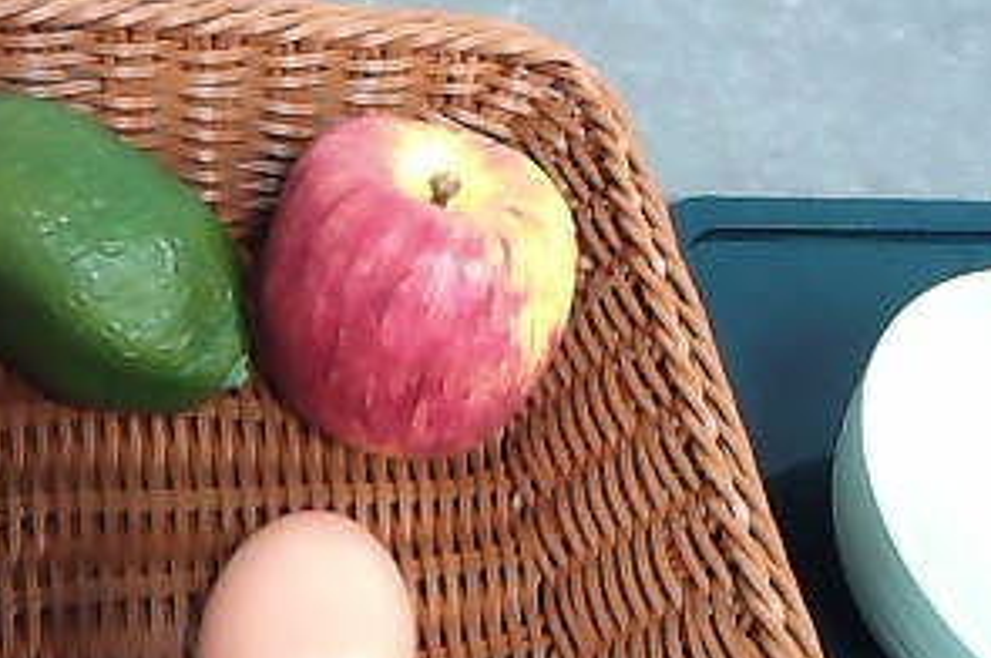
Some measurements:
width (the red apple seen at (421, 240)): 6.6 cm
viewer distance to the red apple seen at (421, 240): 31.8 cm
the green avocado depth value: 31.6 cm
